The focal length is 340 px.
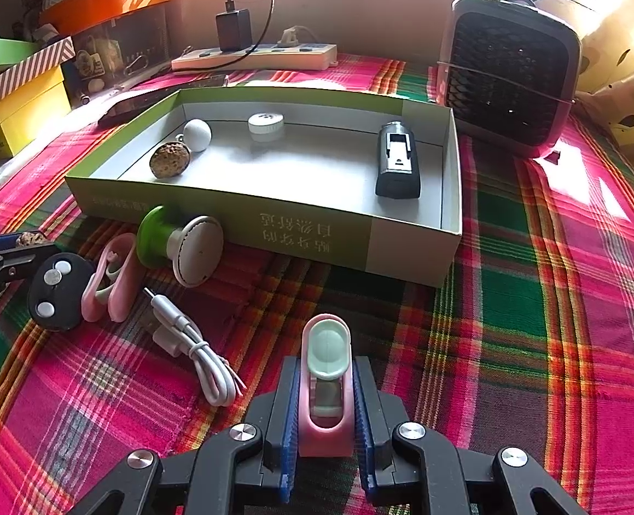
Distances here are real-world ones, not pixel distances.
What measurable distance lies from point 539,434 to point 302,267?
134mm

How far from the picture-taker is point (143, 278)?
0.521ft

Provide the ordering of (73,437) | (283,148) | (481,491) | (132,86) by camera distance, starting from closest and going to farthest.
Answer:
1. (481,491)
2. (73,437)
3. (283,148)
4. (132,86)

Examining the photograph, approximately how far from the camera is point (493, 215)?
0.629 ft

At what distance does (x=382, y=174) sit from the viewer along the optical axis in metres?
0.188

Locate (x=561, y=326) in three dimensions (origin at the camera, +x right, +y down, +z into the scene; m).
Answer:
(0.123, 0.032, 0.135)

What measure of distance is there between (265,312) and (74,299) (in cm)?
10.1

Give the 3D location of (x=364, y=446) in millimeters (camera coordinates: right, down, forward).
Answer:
(12, 47, 74)

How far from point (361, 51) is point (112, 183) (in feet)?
1.656

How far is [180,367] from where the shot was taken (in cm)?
12.8

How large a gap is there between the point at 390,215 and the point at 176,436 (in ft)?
0.508

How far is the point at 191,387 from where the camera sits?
122mm

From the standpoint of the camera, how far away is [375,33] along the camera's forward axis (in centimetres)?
47.6

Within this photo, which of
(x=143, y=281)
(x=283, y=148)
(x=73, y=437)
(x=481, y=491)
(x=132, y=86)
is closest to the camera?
(x=481, y=491)

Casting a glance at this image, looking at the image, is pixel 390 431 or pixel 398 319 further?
pixel 398 319

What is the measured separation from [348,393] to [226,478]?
0.051 meters

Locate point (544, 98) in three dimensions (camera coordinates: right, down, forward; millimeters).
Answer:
(173, -127, 195)

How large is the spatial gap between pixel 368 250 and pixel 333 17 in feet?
1.746

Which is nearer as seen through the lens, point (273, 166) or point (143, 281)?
point (143, 281)

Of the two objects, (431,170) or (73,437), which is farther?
(431,170)

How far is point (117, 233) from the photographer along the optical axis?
187 millimetres

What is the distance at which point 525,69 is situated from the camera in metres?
0.192

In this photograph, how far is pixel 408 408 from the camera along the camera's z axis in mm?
115
